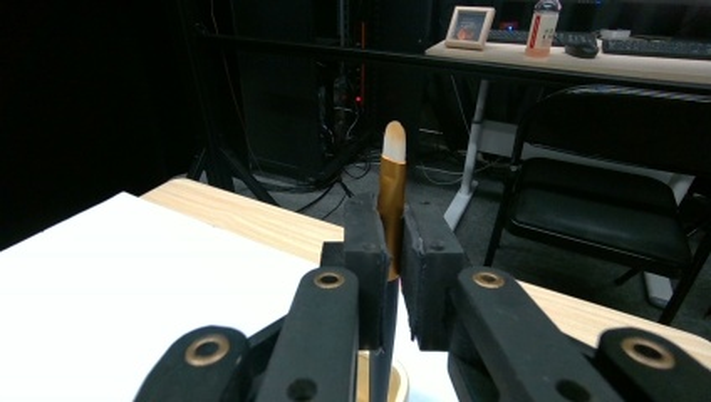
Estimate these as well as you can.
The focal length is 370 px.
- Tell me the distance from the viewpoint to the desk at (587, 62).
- 952 millimetres.
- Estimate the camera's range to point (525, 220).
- 915 millimetres.
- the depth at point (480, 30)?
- 1092 millimetres.
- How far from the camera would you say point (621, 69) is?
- 896 millimetres.
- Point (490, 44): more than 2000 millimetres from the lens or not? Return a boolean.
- False
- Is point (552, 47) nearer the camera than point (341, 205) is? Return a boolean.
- True
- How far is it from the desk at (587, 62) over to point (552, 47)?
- 201 millimetres.
